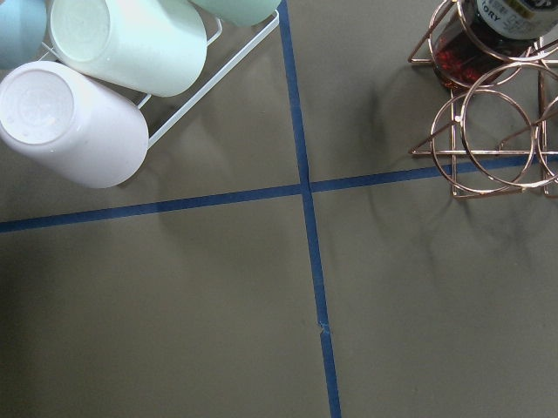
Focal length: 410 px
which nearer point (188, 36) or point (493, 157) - Point (188, 36).
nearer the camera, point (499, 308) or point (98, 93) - Point (98, 93).
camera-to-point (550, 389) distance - 38.2 cm.
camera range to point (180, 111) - 38.7 cm.
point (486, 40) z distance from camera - 29.8 cm.
